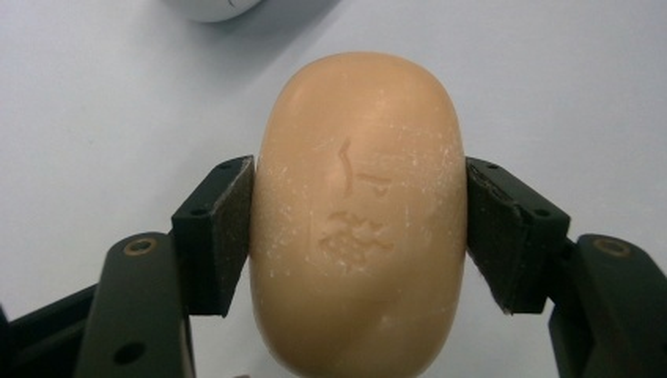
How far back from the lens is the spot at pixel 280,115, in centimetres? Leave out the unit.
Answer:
9.8
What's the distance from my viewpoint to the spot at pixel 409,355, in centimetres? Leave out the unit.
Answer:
8.3
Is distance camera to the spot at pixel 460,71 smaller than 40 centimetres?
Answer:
Yes.
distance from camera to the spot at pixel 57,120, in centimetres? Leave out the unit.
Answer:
19.6
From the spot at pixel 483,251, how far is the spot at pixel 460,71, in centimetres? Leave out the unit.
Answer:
13.4
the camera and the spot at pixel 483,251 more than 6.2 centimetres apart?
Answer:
Yes.
